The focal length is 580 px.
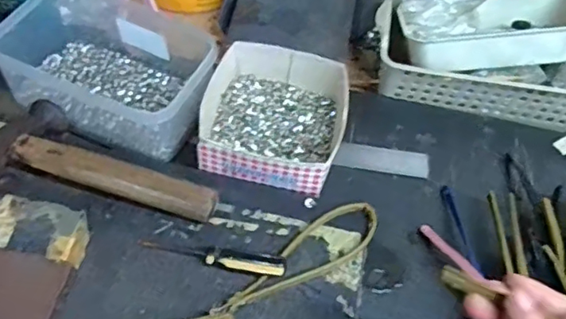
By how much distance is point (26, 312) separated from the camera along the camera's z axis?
403 millimetres

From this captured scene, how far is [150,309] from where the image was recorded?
18.46 inches

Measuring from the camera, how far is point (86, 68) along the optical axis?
24.86 inches

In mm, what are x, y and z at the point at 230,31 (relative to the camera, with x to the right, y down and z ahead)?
(-61, -148, 671)

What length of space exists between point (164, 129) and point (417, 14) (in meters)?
0.32

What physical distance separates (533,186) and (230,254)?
0.33 meters

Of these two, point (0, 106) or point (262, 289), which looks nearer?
point (262, 289)

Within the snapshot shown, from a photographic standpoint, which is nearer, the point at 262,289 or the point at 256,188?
the point at 262,289

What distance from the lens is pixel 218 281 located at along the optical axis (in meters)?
0.48

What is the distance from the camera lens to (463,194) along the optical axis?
58.6 centimetres

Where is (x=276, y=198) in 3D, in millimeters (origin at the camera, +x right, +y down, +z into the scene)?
(-6, 37, 541)

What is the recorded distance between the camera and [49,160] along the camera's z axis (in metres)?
0.51

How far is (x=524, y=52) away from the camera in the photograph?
610 mm

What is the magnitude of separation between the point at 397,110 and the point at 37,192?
37.6 cm

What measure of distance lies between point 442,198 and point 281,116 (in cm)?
18.6

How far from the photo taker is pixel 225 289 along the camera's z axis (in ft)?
1.58

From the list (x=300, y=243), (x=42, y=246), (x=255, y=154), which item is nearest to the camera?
(x=42, y=246)

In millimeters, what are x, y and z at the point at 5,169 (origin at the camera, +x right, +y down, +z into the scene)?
(-240, 9, 506)

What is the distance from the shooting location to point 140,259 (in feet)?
1.61

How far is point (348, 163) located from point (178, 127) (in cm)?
17.9

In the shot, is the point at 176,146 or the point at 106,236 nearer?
the point at 106,236

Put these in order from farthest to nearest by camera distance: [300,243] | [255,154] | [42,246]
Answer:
1. [255,154]
2. [300,243]
3. [42,246]

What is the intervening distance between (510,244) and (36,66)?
1.671 ft
